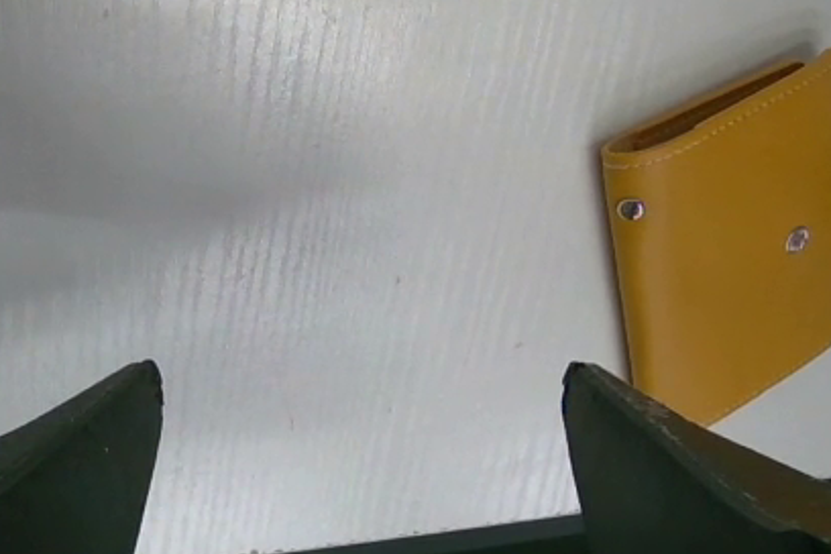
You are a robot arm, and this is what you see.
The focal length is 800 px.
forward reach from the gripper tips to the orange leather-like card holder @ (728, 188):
8 cm
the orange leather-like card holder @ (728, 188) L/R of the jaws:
Right
